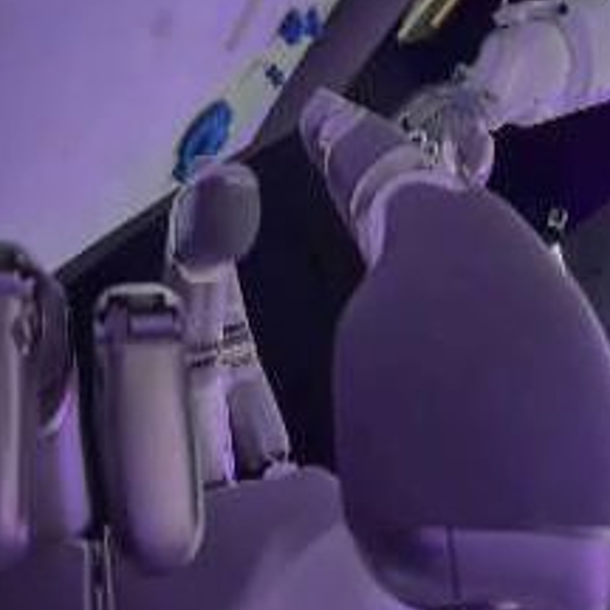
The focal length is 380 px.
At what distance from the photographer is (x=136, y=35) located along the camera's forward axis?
0.162m

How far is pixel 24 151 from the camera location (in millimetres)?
150

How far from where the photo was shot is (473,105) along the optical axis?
35.2cm

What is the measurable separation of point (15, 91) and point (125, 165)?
0.133m

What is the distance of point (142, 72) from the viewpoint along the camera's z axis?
191mm

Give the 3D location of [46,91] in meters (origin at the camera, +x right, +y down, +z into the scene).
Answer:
(-0.119, -0.075, 0.138)

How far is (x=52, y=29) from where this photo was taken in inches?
4.58

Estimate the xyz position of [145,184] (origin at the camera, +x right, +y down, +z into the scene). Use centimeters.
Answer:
(-14.1, -8.3, 31.1)

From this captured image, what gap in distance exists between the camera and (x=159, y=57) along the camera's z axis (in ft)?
0.636

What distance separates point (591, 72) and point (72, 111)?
480 millimetres

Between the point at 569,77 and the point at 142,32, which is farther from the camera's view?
the point at 569,77

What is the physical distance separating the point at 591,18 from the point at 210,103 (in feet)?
1.397

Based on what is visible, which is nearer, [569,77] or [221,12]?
[221,12]

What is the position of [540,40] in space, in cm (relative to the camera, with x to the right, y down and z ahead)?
(25.0, -21.5, 31.3)

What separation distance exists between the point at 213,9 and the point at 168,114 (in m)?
0.076

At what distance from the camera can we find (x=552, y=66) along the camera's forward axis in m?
0.316

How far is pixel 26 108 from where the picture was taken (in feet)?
0.438

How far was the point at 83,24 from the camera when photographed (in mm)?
128

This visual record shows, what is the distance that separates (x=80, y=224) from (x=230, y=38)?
0.161 m

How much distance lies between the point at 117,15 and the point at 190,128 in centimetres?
15.8
